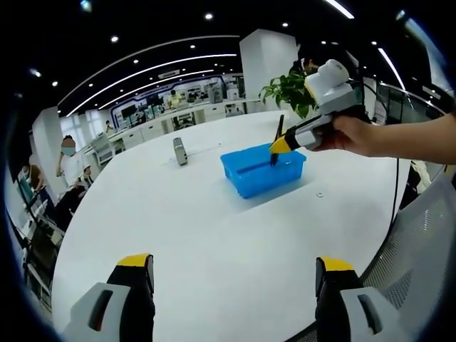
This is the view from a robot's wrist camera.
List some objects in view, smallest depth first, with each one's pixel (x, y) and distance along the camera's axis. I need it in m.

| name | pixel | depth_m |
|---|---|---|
| blue plastic basket | [250, 171] | 0.375 |
| small grey box | [182, 157] | 0.449 |
| green potted plant | [290, 89] | 0.573 |

